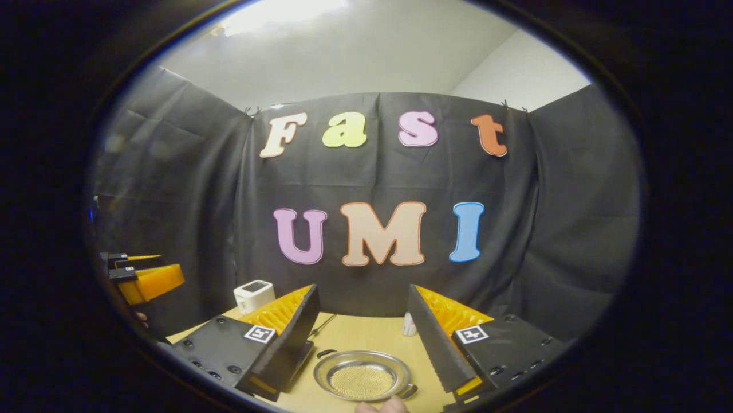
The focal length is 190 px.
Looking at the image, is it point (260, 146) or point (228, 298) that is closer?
point (228, 298)

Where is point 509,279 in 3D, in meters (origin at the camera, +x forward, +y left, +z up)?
(0.758, -0.830, -0.450)

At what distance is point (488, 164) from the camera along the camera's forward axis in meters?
0.803

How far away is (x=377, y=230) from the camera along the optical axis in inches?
31.95

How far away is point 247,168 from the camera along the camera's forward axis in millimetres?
895

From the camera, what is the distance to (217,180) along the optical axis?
0.752 metres

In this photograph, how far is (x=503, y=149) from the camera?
31.59 inches

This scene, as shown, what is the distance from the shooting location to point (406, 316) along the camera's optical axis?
2.068 feet

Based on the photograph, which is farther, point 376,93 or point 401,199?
point 376,93

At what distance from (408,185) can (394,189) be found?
0.069 m

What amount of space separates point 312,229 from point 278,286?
422mm

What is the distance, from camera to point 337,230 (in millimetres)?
834

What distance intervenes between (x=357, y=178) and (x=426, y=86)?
8.444 feet

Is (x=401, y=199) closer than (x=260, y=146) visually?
Yes

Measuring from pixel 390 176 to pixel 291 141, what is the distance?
1.936 feet

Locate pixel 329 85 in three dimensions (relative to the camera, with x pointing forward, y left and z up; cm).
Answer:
(211.8, 55.6, 212.3)

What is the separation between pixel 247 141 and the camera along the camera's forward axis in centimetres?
89.2

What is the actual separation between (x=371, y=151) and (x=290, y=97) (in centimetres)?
230.5

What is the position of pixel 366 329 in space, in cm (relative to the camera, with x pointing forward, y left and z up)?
(69.6, 0.0, -62.4)

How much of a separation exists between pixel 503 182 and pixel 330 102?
3.689 ft

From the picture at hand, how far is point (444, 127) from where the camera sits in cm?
83.7
